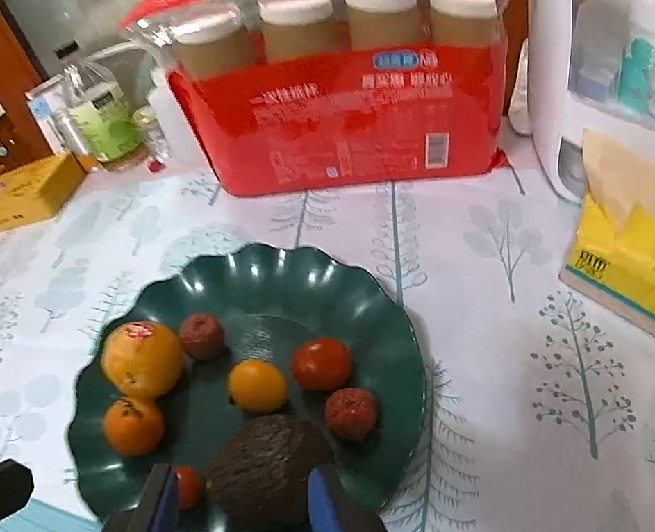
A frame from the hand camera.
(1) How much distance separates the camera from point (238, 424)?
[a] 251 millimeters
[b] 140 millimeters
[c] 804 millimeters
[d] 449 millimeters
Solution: [a]
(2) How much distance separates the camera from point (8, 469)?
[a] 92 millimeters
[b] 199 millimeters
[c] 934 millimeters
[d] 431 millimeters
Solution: [a]
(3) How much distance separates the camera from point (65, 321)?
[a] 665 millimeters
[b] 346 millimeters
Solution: [b]
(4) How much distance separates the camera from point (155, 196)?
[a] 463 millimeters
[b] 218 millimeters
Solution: [a]
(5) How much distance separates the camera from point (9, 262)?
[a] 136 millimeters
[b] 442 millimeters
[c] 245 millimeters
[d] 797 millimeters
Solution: [b]
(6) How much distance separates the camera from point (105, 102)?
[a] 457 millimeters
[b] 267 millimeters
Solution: [a]
